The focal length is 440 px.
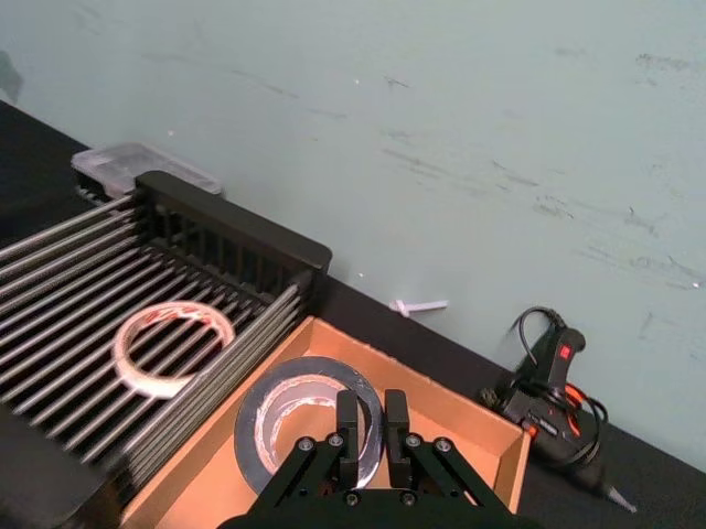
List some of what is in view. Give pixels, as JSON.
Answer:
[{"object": "silver tape", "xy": [287, 408]}]

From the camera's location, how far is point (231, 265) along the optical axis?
0.430 metres

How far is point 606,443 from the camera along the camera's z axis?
38.4 centimetres

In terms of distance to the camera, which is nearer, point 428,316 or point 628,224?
point 628,224

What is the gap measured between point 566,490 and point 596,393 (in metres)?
0.109

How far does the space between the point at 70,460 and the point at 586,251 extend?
1.225 ft

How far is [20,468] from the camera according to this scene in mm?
203

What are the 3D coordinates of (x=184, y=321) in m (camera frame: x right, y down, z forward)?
(-0.156, 0.046, 0.396)

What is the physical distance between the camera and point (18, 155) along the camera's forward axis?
58.1 centimetres

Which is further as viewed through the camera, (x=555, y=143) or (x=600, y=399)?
(x=600, y=399)

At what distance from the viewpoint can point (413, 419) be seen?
367 mm

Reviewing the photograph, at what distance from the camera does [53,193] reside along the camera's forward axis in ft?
1.734

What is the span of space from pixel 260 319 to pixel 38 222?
0.339 meters

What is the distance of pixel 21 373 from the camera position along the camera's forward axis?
0.328 meters

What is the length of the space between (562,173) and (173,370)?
1.148ft

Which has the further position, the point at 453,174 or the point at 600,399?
the point at 600,399

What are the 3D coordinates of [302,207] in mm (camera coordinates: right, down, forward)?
(-59, -71, 487)

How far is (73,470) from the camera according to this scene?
0.676ft
